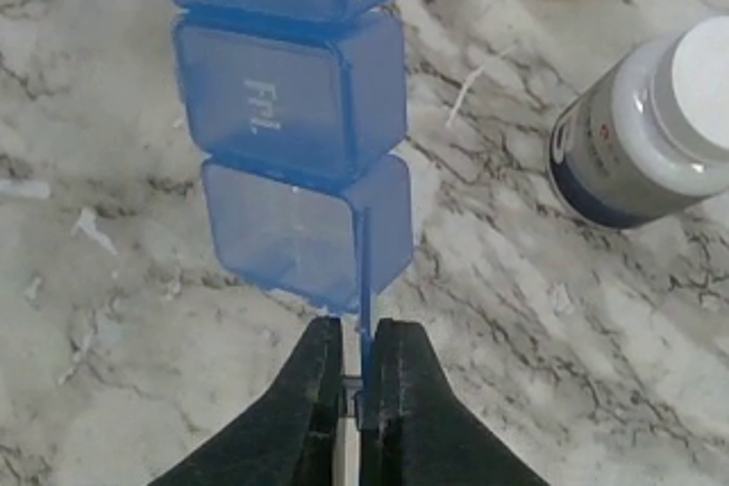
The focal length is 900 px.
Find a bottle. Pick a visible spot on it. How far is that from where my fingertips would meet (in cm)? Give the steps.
Where the fingertips would meet: pixel (365, 336), depth ≈ 14.9 cm
Bottle: pixel (677, 126), depth ≈ 23.8 cm
Ahead = object depth - fingertip depth = 23.8 - 14.9 = 8.9 cm
Right of the fingertips ≈ 7.9 cm
Down from the fingertips ≈ -4.5 cm
Total distance = √(ahead² + right² + down²) = √(8.9² + 7.9² + (-4.5)²) = 12.7 cm
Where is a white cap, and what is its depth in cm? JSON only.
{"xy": [727, 85], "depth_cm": 23.7}
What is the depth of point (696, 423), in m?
0.31
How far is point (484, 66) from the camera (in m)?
0.32
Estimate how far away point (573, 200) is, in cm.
30.4
